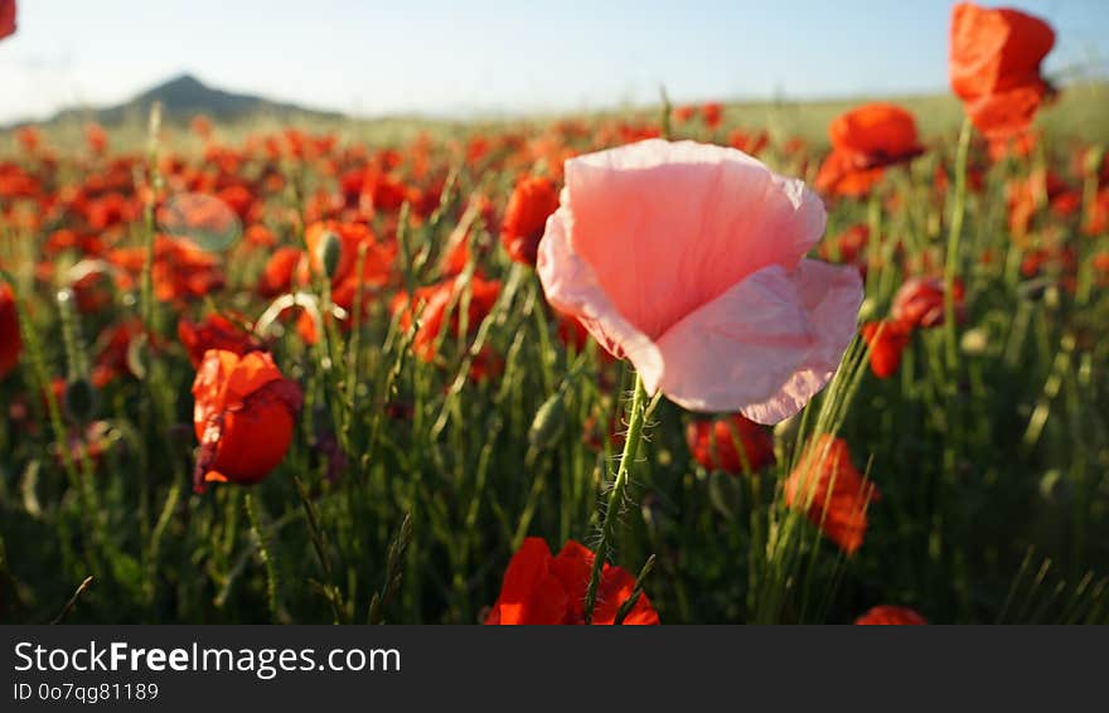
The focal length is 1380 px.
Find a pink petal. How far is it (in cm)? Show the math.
Position in the image: (681, 224)
Edges: (565, 227), (824, 217)
Span in the image = sqrt((824 - 565)^2 + (227 - 217)^2) = 259 px
Real span: about 6.0 cm
Distance from the camera = focal length * real span / span in the image = 1380 * 6.0 / 259 = 32.0 cm
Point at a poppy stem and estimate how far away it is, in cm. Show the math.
Position in the image: (954, 246)
Edges: (949, 369), (964, 117)
Span in the image = sqrt((964 - 949)^2 + (369 - 117)^2) = 252 px
Real span: about 12.2 cm
Distance from the camera = focal length * real span / span in the image = 1380 * 12.2 / 252 = 66.8 cm
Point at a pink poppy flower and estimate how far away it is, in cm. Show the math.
Position in the image: (701, 275)
Edges: (565, 187), (837, 365)
Span in the image = sqrt((837 - 565)^2 + (365 - 187)^2) = 325 px
Real span: about 7.4 cm
Distance from the camera = focal length * real span / span in the image = 1380 * 7.4 / 325 = 31.4 cm
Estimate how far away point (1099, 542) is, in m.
0.72
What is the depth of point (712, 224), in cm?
32.0
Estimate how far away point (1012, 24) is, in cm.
60.7
